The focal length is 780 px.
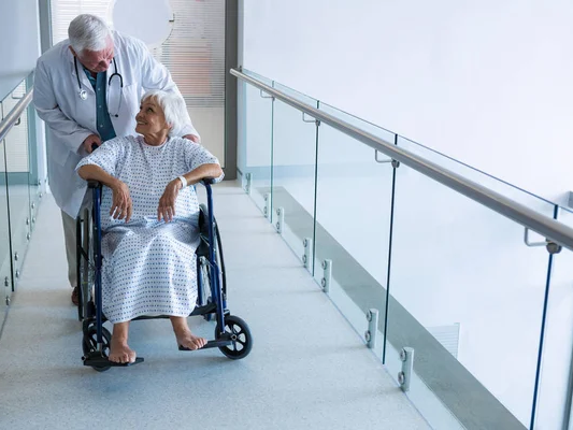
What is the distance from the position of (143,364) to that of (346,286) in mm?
1060

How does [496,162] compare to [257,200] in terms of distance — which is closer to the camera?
[257,200]

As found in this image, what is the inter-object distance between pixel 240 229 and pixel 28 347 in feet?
6.49

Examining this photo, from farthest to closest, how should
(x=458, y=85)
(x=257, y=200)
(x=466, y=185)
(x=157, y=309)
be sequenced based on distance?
1. (x=458, y=85)
2. (x=257, y=200)
3. (x=157, y=309)
4. (x=466, y=185)

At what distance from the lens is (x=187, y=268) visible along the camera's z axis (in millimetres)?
2957

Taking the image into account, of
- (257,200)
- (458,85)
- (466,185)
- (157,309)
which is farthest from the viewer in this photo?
(458,85)

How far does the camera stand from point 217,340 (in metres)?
2.97

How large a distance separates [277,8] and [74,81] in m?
2.95

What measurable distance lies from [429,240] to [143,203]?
1.14m

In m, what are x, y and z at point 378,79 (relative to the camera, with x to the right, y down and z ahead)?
(0.76, -1.11, 6.39)

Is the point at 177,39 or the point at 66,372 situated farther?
the point at 177,39

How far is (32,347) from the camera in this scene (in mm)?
3226

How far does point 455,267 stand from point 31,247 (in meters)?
2.70

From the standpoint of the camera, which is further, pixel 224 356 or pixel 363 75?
pixel 363 75

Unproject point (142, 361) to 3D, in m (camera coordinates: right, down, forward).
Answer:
(-0.55, 0.56, 2.99)

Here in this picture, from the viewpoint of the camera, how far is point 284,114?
480 cm

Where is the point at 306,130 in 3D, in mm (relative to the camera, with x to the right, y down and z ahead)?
(113, -466, 4307)

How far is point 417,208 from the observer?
2937 mm

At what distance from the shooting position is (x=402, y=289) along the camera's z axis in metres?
3.09

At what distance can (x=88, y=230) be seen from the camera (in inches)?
131

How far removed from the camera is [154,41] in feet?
19.7

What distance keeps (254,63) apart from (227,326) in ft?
10.7

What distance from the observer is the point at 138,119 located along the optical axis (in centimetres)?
316
